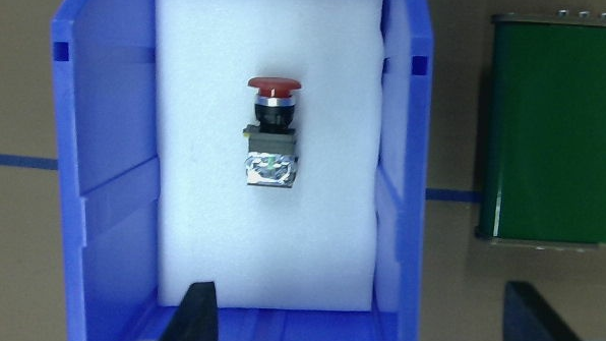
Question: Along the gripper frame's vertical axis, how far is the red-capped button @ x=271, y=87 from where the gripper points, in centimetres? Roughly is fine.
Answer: You'd move 6 cm up.

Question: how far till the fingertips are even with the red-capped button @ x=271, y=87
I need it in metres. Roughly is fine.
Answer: Approx. 0.18 m.

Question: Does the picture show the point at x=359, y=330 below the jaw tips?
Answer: Yes.

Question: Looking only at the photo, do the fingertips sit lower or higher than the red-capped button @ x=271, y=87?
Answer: The fingertips are lower in the photo.

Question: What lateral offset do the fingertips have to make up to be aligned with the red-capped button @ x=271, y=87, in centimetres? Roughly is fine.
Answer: 5 cm to the left, more or less.

